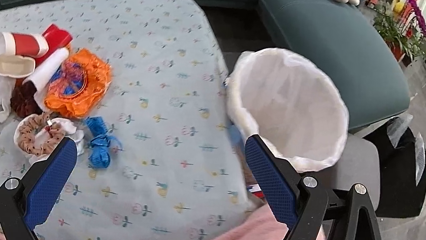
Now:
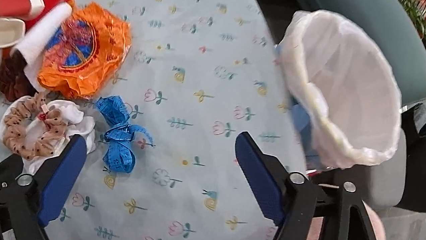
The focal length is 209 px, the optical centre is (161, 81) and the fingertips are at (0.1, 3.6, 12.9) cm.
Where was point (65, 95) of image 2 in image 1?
[63, 114]
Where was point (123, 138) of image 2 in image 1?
[102, 144]
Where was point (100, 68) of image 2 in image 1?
[88, 97]
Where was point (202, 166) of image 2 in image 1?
[157, 166]
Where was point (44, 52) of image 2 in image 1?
[49, 83]
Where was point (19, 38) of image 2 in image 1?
[31, 72]
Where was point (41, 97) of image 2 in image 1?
[46, 115]
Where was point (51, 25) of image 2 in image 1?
[54, 64]
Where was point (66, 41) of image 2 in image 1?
[65, 76]
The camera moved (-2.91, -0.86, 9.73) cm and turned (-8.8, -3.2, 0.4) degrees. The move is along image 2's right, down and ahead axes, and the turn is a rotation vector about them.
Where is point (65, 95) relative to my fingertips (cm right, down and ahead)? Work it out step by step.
In image 1: (63, 114)
Lens distortion: too large to triangulate
Estimated depth ≈ 21.4 cm
Right of the camera ≈ -10.6 cm
Down from the camera ≈ 1.5 cm
From the fingertips = (right, down, depth) - fingertips = (-10.6, 1.5, 21.4) - (0.1, 3.6, 12.9) = (-10.7, -2.1, 8.5) cm
If I closed now, would that point be between the fingertips? no
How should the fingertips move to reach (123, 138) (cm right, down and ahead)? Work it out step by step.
In image 1: (102, 144)
Lens distortion: too large to triangulate
Estimated depth ≈ 18.1 cm
Right of the camera ≈ -3.5 cm
Down from the camera ≈ 5.1 cm
From the fingertips = (right, down, depth) - fingertips = (-3.5, 5.1, 18.1) - (0.1, 3.6, 12.9) = (-3.6, 1.5, 5.2) cm
If I closed now, would that point be between the fingertips? no
